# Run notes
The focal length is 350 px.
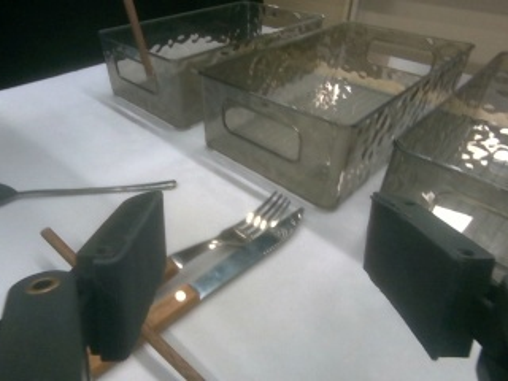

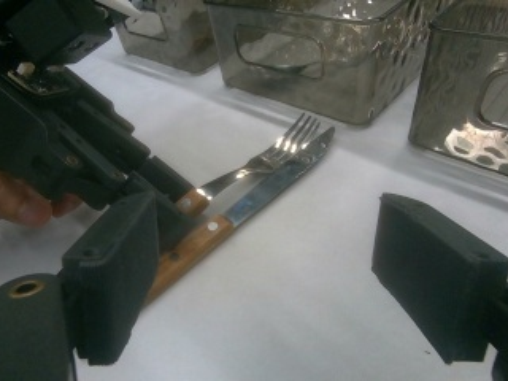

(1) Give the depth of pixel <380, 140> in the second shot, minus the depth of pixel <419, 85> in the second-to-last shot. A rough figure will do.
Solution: -5 centimeters
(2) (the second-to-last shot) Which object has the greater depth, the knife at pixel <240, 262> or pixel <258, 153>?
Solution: pixel <258, 153>
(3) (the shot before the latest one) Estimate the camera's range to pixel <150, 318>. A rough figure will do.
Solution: around 19 centimeters
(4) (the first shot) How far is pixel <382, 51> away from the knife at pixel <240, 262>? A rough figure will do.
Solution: around 35 centimeters
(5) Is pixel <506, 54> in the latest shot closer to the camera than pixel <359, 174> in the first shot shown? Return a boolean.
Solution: true
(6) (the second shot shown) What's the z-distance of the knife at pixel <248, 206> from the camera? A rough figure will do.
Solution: around 21 centimeters
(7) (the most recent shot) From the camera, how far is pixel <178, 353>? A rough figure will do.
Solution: around 16 centimeters
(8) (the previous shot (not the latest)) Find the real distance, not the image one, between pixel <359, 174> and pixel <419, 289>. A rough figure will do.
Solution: around 21 centimeters
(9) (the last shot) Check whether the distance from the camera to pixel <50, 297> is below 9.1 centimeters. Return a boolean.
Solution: true
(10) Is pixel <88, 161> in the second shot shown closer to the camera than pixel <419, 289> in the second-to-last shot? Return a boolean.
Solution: false
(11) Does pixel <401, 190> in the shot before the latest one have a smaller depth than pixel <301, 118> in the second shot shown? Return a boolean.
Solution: true
